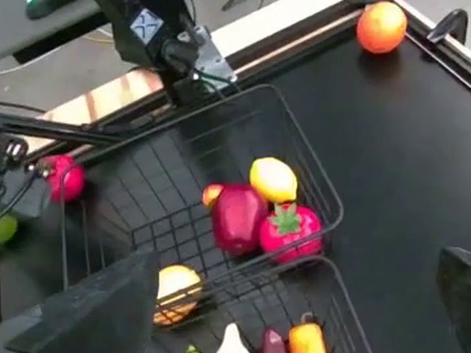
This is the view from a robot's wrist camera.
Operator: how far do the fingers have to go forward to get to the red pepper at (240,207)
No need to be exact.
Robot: 37 centimetres
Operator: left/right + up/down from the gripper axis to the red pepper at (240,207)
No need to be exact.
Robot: Left by 4 centimetres; down by 14 centimetres
